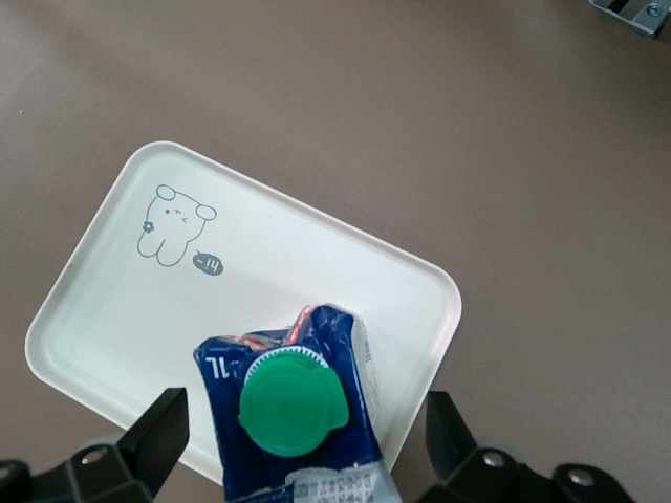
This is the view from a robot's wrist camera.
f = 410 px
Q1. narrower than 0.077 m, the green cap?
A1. Yes

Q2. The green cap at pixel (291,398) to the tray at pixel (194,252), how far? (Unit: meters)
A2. 0.247 m

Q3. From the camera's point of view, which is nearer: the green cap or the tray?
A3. The green cap

